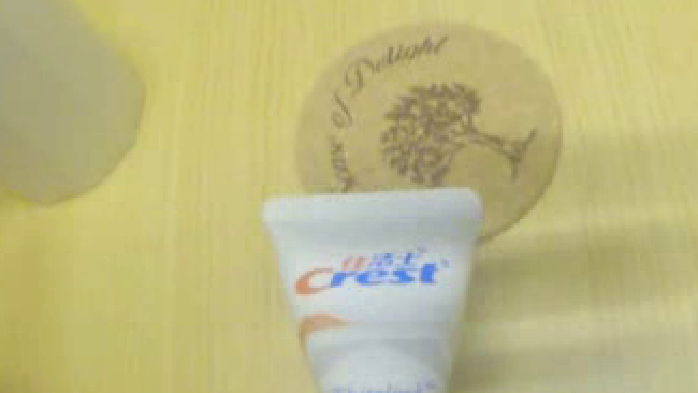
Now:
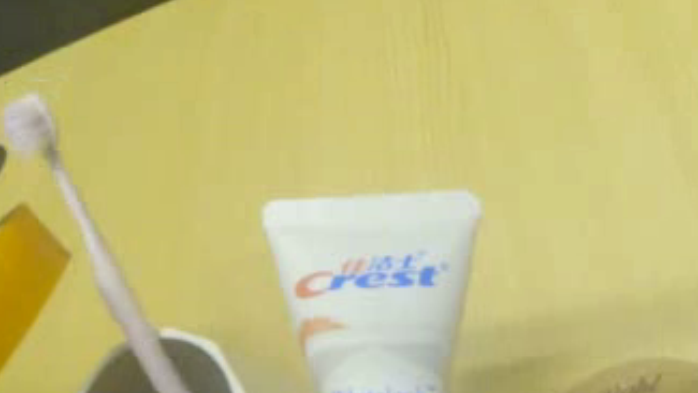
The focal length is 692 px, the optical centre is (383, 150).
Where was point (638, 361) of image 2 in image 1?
[426, 38]
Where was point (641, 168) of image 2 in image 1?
out of view
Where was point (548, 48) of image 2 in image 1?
out of view
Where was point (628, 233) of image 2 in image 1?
out of view
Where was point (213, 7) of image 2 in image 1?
out of view
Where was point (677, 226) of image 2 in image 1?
out of view
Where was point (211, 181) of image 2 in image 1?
out of view
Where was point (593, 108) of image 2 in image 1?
out of view
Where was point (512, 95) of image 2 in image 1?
out of view
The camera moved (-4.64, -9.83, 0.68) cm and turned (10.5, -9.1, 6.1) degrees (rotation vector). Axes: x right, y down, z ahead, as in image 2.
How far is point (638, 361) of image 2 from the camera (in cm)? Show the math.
In image 1: (426, 38)
Lens distortion: too large to triangulate
Estimated depth ≈ 24.8 cm
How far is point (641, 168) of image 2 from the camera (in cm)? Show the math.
In image 1: out of view, so can't triangulate
Estimated depth ≈ 30.8 cm
